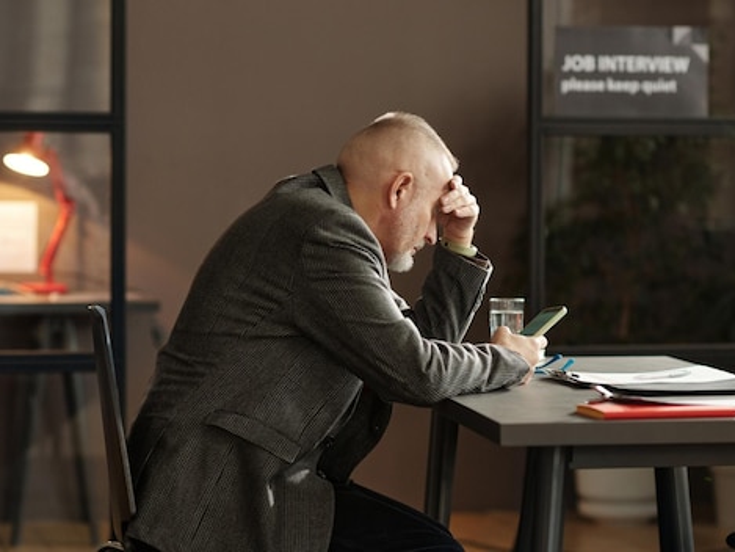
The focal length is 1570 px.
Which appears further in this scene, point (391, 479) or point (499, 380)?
point (391, 479)

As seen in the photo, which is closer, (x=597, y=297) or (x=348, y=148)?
(x=348, y=148)

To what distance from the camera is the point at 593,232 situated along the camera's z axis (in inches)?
207

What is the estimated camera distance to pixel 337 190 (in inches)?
114

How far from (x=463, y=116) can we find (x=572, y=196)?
994 mm

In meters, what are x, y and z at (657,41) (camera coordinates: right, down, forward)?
(0.95, -0.77, 5.16)

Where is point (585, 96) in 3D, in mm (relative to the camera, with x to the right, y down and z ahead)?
(707, -582, 5097)

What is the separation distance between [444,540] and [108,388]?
66cm

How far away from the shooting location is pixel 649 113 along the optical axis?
202 inches

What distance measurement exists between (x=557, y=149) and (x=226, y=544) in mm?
2771

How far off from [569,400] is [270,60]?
11.5 ft

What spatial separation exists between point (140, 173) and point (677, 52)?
6.79 feet

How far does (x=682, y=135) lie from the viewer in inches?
204

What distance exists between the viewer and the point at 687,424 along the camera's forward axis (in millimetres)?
2409

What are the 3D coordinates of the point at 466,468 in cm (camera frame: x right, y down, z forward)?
(39, 75, 616)

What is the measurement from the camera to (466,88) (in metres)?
6.09

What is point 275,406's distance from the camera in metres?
2.67

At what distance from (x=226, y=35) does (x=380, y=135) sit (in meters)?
3.12

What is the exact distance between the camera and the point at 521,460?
19.6 ft

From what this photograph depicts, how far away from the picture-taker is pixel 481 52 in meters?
6.11

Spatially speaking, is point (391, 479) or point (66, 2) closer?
point (66, 2)

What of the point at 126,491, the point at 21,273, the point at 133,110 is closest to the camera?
the point at 126,491

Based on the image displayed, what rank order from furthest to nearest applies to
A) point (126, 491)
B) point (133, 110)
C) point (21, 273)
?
point (133, 110)
point (21, 273)
point (126, 491)
